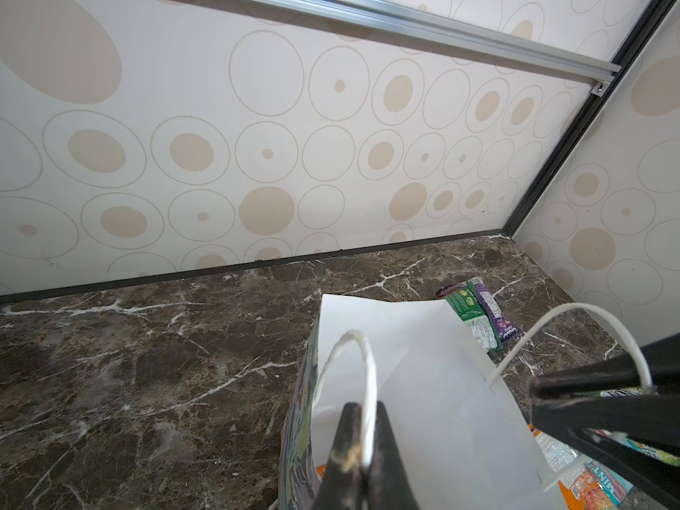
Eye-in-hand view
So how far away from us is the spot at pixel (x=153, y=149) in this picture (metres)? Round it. Roughly 0.44 metres from the viewpoint.
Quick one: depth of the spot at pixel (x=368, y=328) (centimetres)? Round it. It's about 25 centimetres away.
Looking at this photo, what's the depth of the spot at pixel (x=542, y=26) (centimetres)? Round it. It's roughly 50 centimetres from the lens.
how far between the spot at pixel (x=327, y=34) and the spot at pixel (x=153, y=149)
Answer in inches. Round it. 12 inches or so.
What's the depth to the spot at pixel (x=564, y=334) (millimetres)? I'd estimate 601 millimetres.
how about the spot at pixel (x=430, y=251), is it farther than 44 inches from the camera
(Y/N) N
